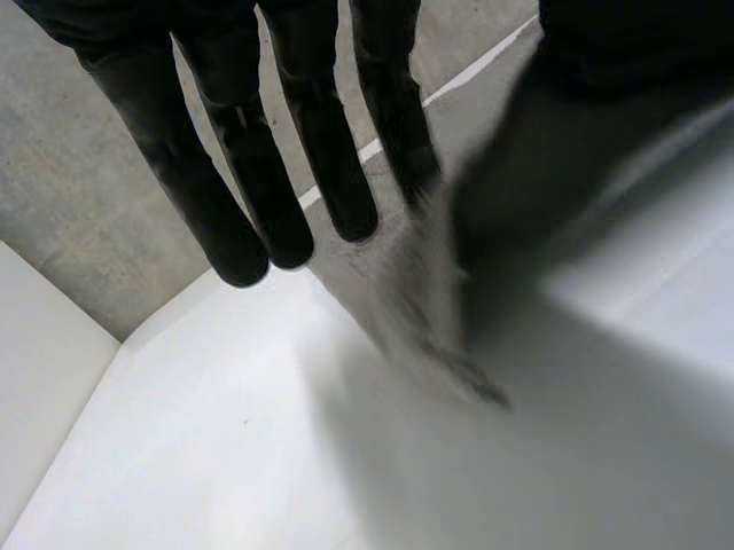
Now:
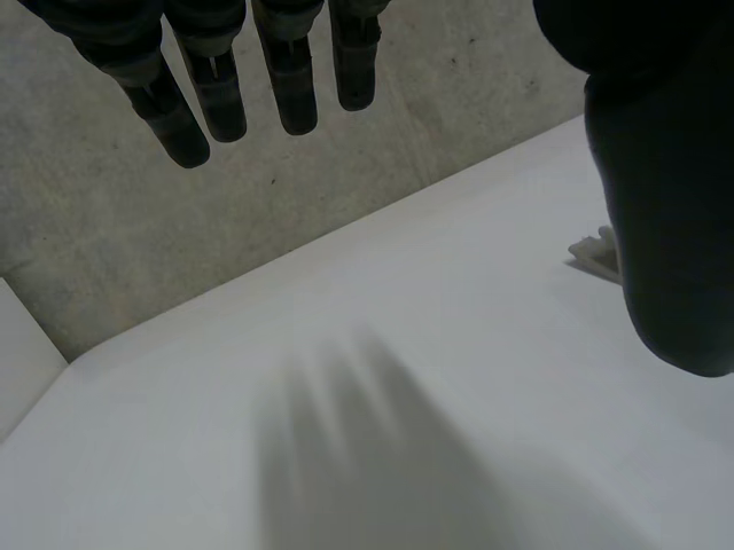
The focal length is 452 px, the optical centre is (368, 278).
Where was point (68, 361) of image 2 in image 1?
[120, 341]
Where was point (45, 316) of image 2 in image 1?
[88, 303]
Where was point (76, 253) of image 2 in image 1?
[101, 236]
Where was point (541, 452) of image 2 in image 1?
[619, 259]
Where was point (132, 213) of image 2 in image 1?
[143, 184]
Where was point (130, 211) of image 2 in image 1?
[141, 182]
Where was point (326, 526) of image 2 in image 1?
[395, 388]
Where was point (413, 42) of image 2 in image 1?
out of view
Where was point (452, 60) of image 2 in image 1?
out of view
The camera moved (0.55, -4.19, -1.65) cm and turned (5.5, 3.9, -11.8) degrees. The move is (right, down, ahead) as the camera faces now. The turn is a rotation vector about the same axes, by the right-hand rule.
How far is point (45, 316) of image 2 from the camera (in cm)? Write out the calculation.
Match in image 1: (88, 303)
Lens distortion: small
With the camera's turn undone = (88, 303) rotated by (-5.5, -3.9, 11.8) degrees = (39, 284)
Shift in y = 284 - 316 = -32 px
Pixels from centre = 284 - 278 = 6 px
Depth = (focal length * move down - pixels from centre * move ahead) / shift = (452 * (-4.19) - 6 * (-1.65)) / (-32) = (-1893.88 - (-9.9)) / (-32) = -1883.98 / (-32) = 58.9 cm
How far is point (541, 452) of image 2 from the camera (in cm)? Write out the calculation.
Match in image 1: (619, 259)
Lens distortion: small
With the camera's turn undone = (619, 259) rotated by (-5.5, -3.9, 11.8) degrees = (576, 349)
Shift in y = 349 - 452 = -103 px
Pixels from centre = 349 - 278 = 71 px
Depth = (focal length * move down - pixels from centre * move ahead) / shift = (452 * (-4.19) - 71 * (-1.65)) / (-103) = (-1893.88 - (-117.15)) / (-103) = -1776.73 / (-103) = 17.2 cm
